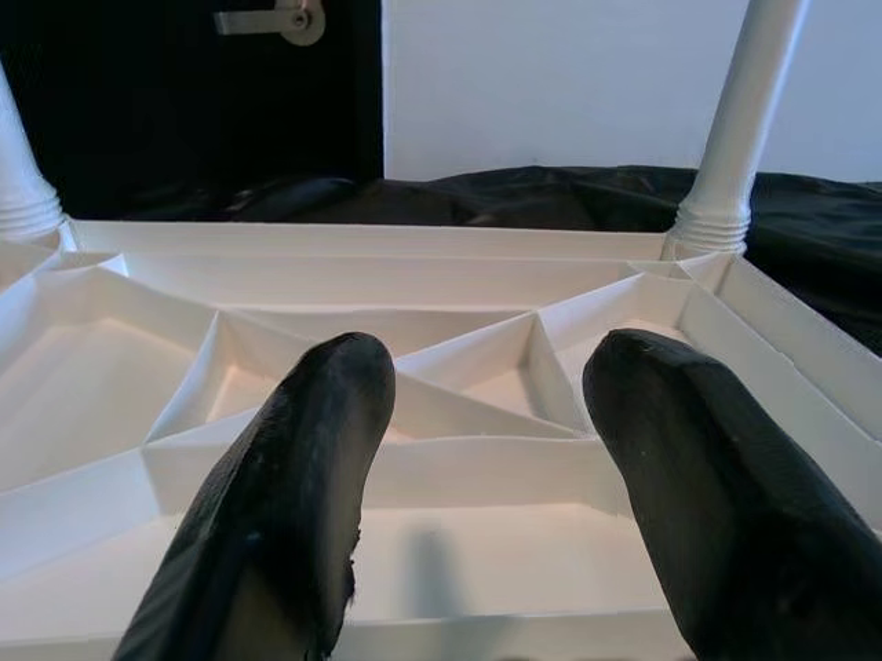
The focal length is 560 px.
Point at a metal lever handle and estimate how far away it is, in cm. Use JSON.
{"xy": [270, 21], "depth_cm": 59.3}
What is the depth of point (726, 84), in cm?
36.5
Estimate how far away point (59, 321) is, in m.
0.291
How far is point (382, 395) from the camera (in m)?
0.096
